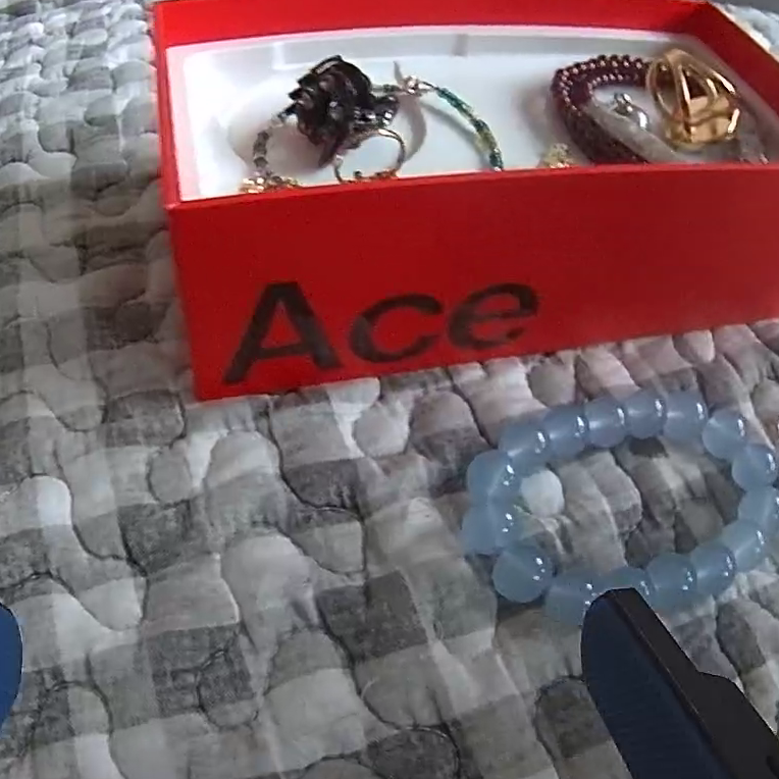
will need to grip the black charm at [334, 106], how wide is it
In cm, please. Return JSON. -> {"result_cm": 2.0}
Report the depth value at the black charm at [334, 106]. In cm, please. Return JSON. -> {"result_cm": 16.8}
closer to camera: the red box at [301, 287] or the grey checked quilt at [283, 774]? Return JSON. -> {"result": "grey checked quilt"}
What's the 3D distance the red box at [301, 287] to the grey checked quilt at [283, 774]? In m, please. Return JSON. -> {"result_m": 0.093}
